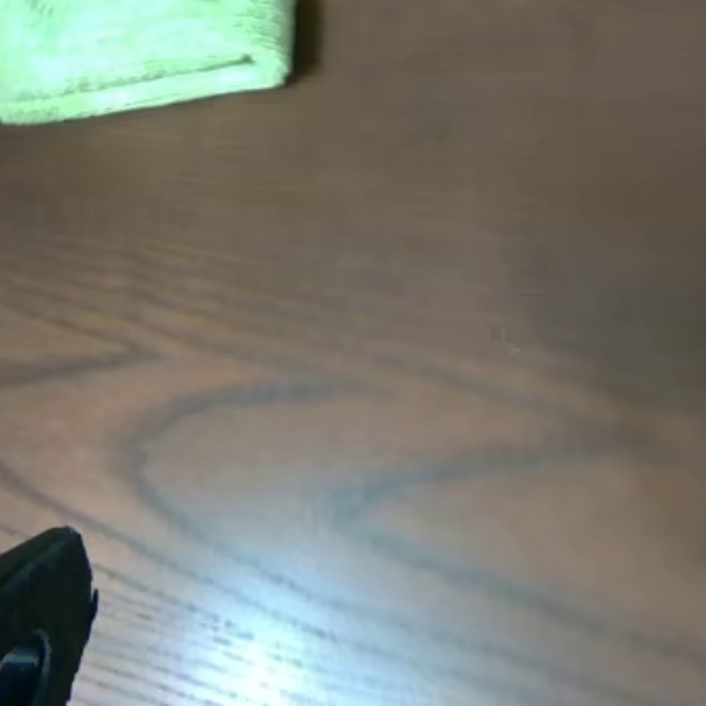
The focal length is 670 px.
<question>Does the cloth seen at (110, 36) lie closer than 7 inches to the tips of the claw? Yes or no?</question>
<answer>No</answer>
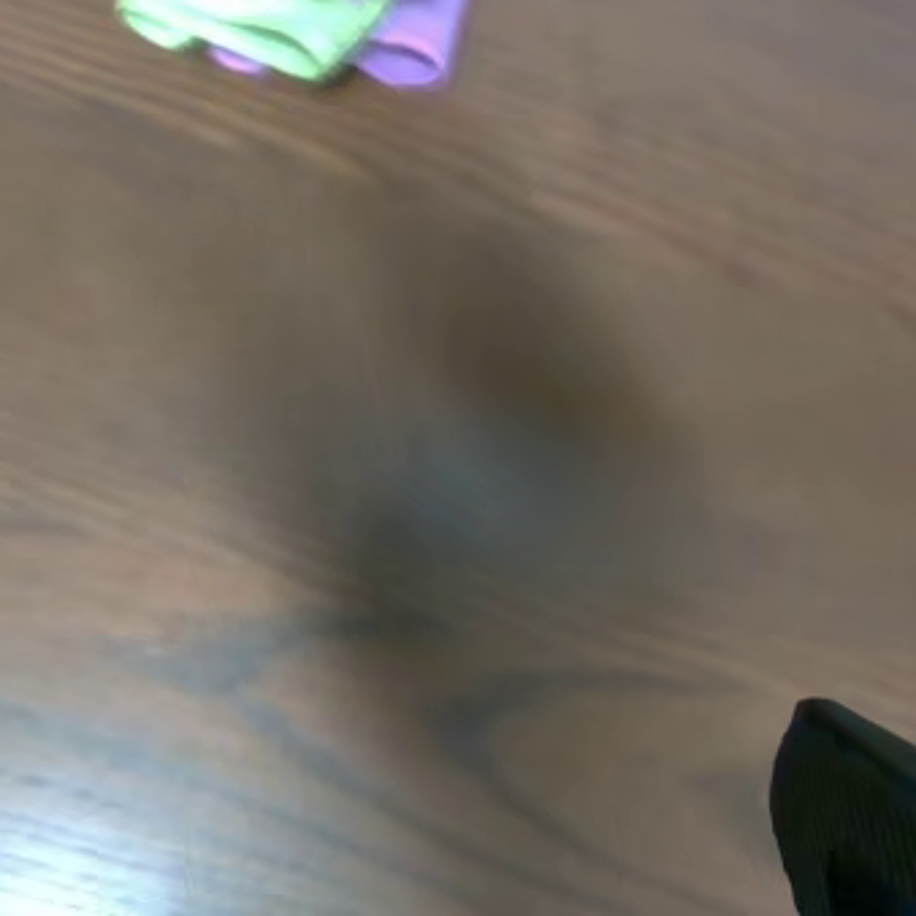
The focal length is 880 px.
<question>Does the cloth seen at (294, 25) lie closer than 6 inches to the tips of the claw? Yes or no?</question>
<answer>No</answer>
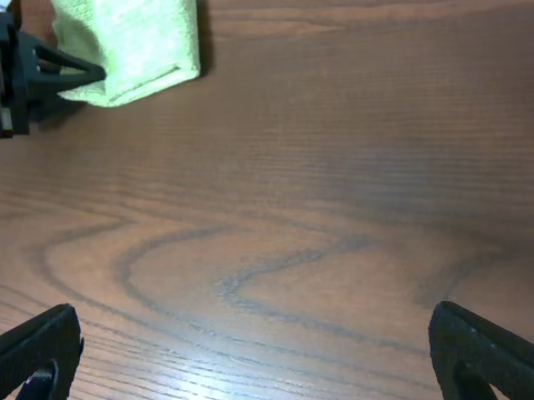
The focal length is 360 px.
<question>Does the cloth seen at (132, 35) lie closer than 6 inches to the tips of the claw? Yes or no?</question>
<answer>No</answer>
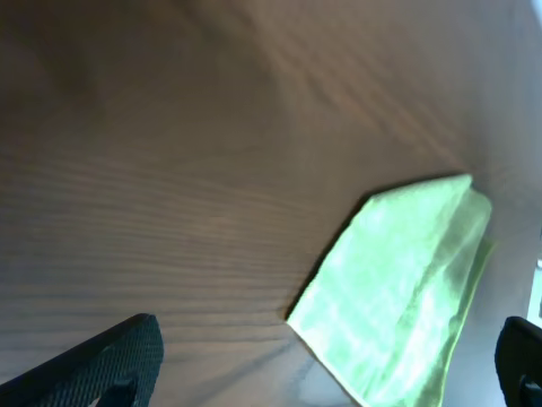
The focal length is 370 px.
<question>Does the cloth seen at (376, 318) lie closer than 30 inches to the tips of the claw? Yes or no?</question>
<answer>Yes</answer>
